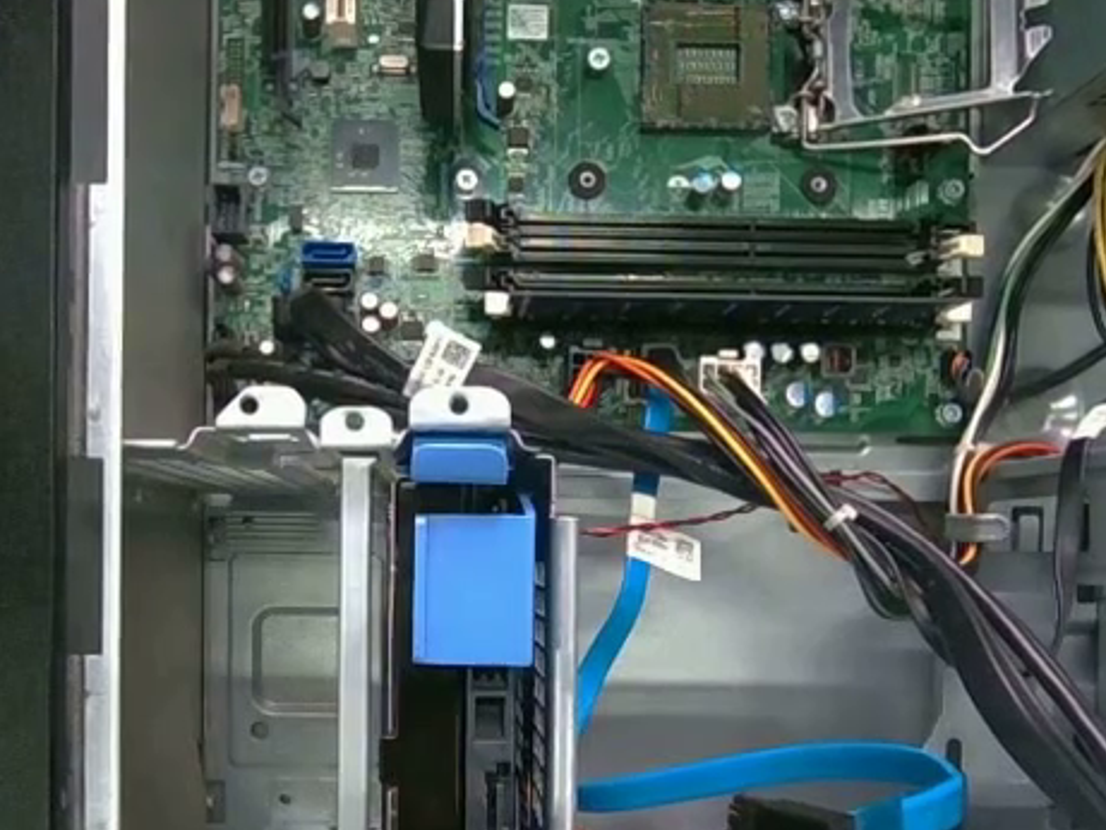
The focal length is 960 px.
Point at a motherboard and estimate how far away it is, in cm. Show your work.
Location: (553, 164)
Edges: (214, 179), (970, 206)
Span in the image = √((970 − 214)² + (206 − 179)²) = 756 px
Real span ≈ 24.5 cm
Distance = focal length × real span / span in the image = 960 × 24.5 / 756 = 31.1 cm
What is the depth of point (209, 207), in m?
0.298
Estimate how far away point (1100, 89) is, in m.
0.269
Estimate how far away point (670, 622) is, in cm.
32.6
